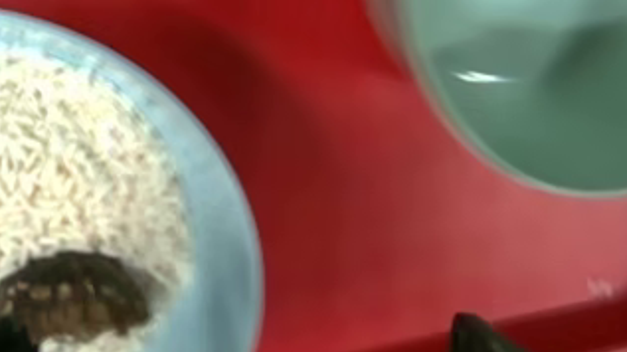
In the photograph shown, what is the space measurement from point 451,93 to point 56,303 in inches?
4.42

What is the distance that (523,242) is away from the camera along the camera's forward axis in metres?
0.22

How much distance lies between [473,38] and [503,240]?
69 millimetres

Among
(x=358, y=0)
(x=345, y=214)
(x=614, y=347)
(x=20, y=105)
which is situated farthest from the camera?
(x=614, y=347)

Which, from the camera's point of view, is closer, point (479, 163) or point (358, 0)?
point (358, 0)

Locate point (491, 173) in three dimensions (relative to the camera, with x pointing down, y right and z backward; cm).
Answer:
(-0.1, 5.4, -20.5)

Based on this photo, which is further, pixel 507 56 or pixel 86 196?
pixel 507 56

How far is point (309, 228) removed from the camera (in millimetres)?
191

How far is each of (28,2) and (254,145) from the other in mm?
69

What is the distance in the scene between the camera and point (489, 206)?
209 millimetres

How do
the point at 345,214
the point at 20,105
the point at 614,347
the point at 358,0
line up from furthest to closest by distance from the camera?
1. the point at 614,347
2. the point at 345,214
3. the point at 358,0
4. the point at 20,105

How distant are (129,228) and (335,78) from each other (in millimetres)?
68

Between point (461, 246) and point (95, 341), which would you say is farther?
point (461, 246)

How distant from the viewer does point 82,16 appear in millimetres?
150

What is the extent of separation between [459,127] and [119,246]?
0.278 ft

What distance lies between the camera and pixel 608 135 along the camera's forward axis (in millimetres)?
167

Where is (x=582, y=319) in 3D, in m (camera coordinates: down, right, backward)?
(0.048, 0.090, -0.232)

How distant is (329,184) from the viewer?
0.19 m

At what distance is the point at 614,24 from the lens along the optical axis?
185 millimetres

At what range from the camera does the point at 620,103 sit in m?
0.17

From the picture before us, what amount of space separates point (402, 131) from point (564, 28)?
0.05 m

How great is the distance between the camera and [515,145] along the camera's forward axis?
16.0 centimetres

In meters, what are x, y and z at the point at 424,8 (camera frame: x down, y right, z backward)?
(-0.045, 0.029, -0.174)
